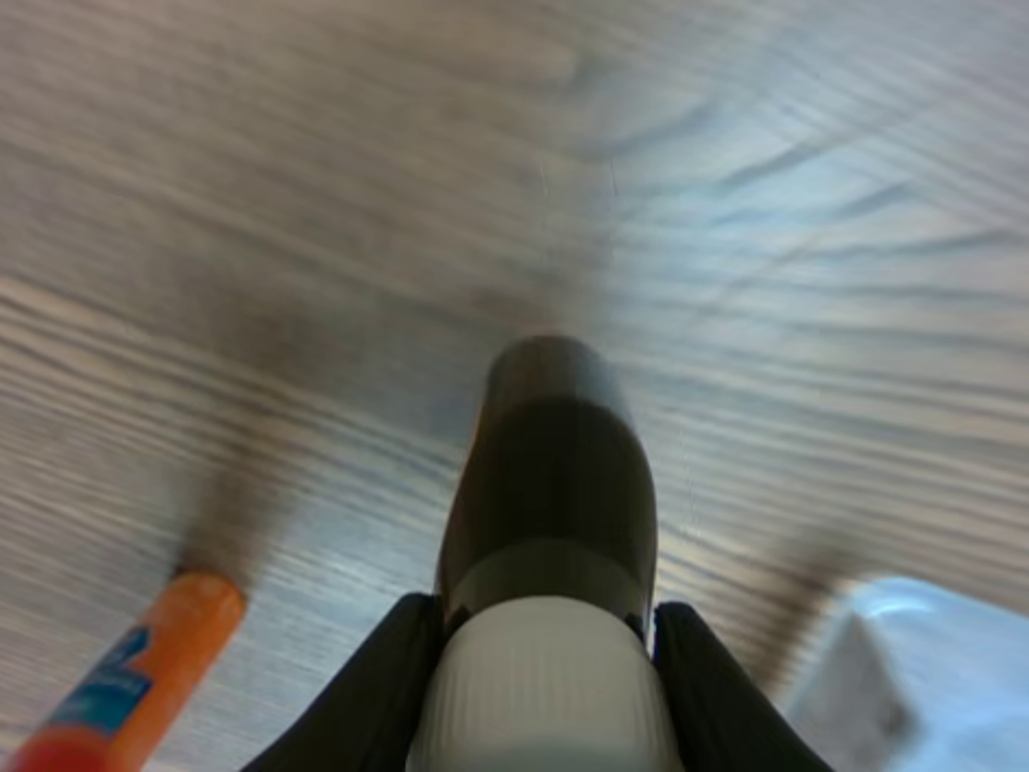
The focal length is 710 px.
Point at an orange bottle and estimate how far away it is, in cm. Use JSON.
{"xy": [101, 731], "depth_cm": 17.8}
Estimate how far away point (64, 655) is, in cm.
24.9
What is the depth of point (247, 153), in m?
0.202
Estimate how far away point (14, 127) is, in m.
0.201
